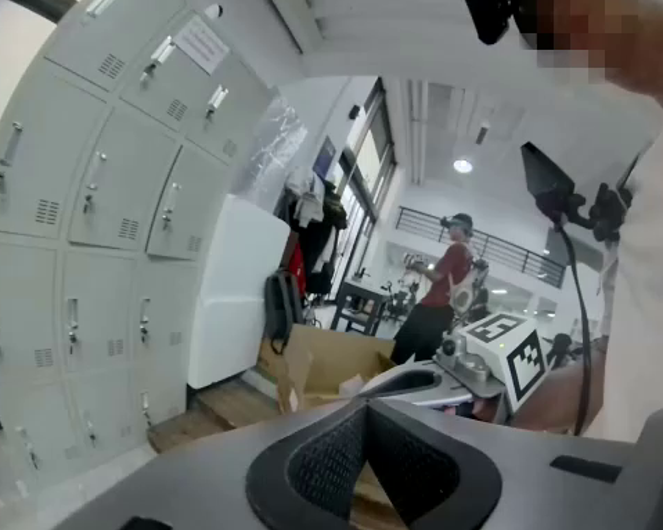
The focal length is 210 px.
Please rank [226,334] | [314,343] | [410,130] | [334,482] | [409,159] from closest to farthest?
[334,482]
[226,334]
[314,343]
[410,130]
[409,159]

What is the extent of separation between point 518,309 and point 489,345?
23.279 feet

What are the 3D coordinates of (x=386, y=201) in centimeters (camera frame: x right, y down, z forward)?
(159.5, -191.9, 601.6)

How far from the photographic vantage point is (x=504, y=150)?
12.016 ft

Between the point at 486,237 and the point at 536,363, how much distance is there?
6.90 m

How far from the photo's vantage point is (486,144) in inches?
151.82

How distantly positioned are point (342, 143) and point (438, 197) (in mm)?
4444

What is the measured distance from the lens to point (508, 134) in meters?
3.30

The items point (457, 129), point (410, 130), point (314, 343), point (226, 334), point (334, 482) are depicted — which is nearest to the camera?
point (334, 482)

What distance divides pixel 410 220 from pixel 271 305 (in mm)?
5838

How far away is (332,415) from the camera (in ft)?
0.26

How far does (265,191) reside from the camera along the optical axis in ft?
4.24

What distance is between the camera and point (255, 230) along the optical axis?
115.1 centimetres

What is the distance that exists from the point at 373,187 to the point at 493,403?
550.0 centimetres

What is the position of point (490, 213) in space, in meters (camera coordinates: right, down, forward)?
(4.588, -1.674, 5.116)

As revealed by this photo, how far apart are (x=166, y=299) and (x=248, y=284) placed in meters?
0.47

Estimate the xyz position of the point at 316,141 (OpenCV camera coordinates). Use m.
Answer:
(-0.179, -1.271, 2.064)

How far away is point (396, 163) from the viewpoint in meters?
5.87

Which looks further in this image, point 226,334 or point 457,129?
point 457,129

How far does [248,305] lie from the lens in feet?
3.96

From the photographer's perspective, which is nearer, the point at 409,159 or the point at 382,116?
the point at 382,116

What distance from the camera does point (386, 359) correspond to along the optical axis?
135.5 cm
